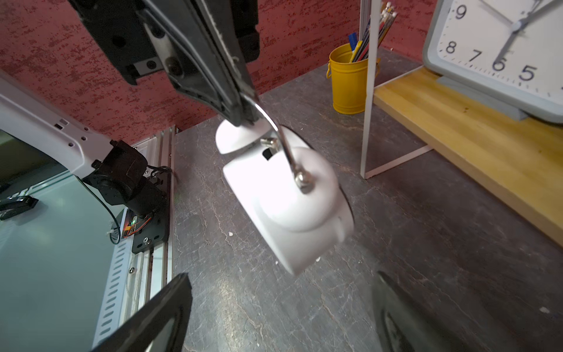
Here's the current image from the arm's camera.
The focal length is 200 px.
Still short of the white clock after the jaws advance 7 centimetres straight ahead?
yes

Still short of the yellow pen bucket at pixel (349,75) after the jaws advance 100 centimetres straight ahead?
no

what in-plane offset gets the end effector aligned with the white clock in the wrist cam view
Measure in centimetres.
19.3 centimetres to the right, 10.4 centimetres up

If the end effector should aim straight at the yellow pen bucket, what in-plane move is needed? Measure in centimetres.
14.4 centimetres to the right, 7.3 centimetres up

